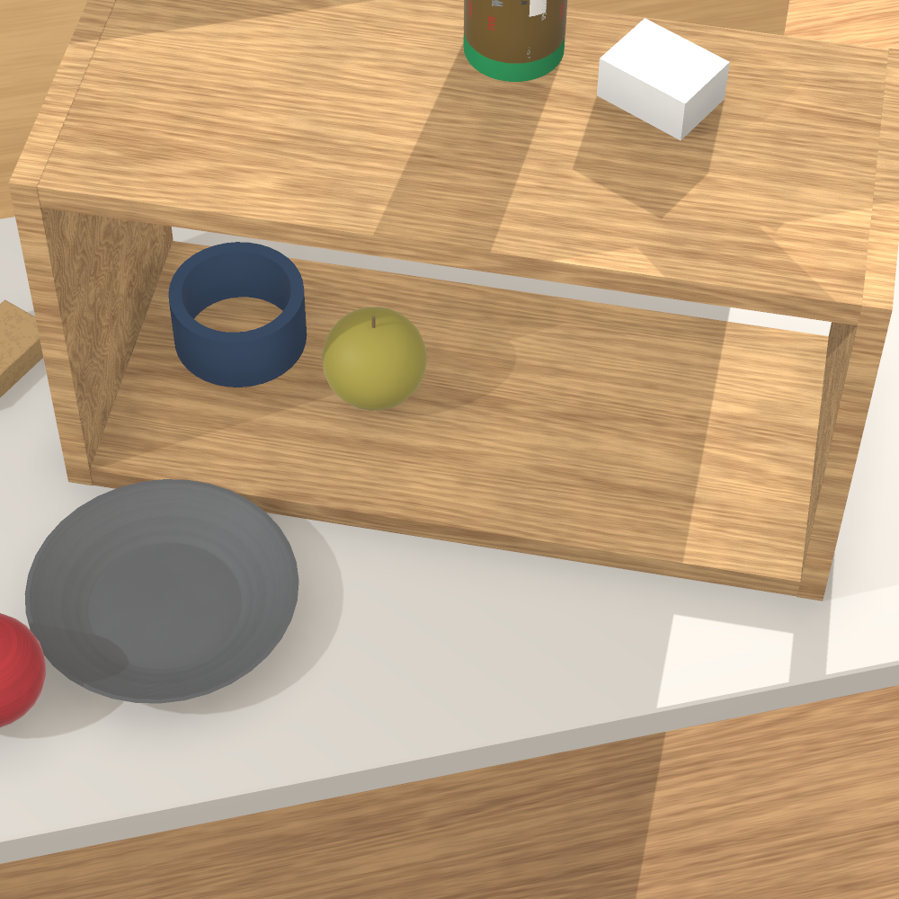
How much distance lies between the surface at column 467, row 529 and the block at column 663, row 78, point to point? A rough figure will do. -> 0.3 metres
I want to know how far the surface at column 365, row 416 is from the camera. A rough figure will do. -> 1.6 metres
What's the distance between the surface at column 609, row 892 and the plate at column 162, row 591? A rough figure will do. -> 0.8 metres
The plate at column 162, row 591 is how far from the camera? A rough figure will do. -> 1.5 metres
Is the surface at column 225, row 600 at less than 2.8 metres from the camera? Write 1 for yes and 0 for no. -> 1
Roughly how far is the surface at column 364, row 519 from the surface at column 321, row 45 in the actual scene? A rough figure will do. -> 0.3 metres
